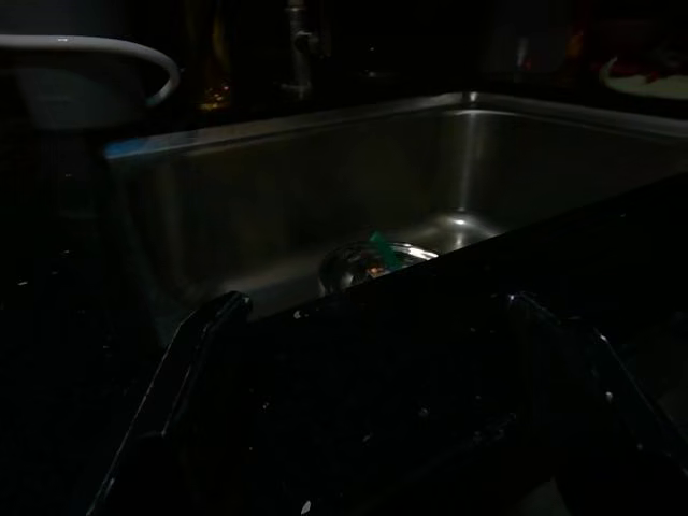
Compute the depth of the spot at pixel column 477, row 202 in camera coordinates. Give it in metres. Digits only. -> 0.635
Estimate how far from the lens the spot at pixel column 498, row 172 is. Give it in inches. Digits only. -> 23.7
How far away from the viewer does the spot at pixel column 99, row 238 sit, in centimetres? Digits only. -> 22.5
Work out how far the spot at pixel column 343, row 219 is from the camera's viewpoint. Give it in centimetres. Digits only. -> 60.5
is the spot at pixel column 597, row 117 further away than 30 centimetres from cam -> Yes.
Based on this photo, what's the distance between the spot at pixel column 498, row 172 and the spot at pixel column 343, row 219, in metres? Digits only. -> 0.222
